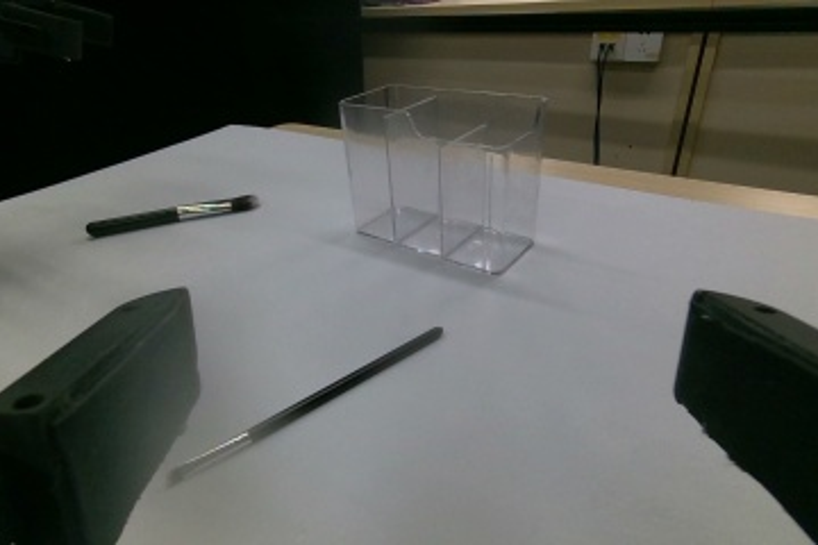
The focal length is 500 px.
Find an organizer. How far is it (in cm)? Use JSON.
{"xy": [441, 144], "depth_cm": 29.5}
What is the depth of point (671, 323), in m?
0.266
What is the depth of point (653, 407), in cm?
21.8
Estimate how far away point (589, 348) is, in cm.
25.5
